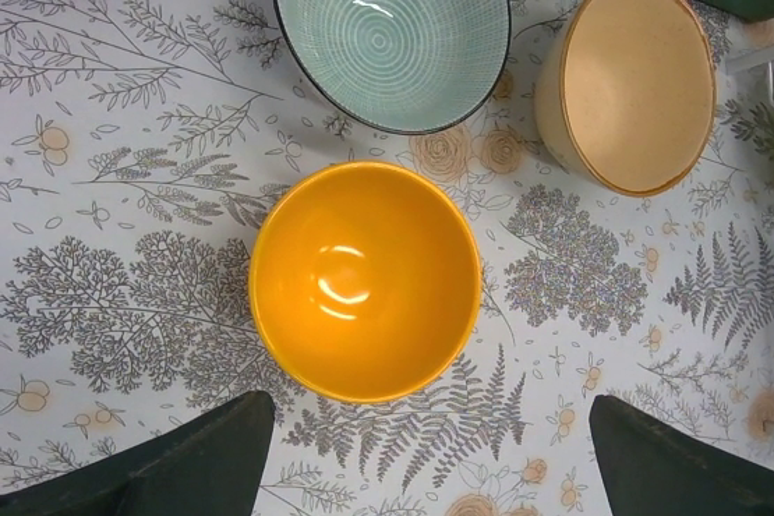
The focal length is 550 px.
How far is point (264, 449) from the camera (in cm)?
14.6
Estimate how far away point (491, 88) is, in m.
0.262
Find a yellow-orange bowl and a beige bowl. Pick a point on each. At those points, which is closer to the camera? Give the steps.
Yellow-orange bowl: pixel (364, 282), depth ≈ 28.6 cm
Beige bowl: pixel (624, 103), depth ≈ 34.7 cm
Depths: 28.6 < 34.7
Closer: yellow-orange bowl
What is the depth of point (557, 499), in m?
0.387
